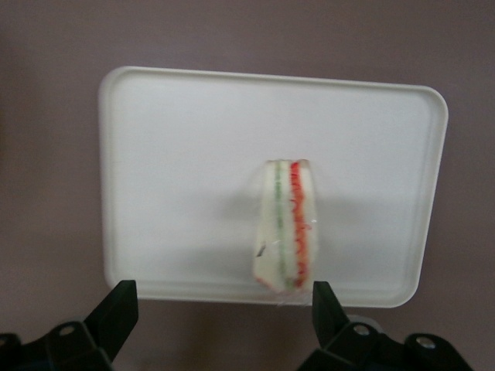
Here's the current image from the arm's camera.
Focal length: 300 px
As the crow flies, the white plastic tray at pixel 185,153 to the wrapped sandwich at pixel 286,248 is 154 mm.
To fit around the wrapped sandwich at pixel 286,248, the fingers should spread 59 mm.
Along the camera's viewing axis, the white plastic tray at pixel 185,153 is 337 mm out.
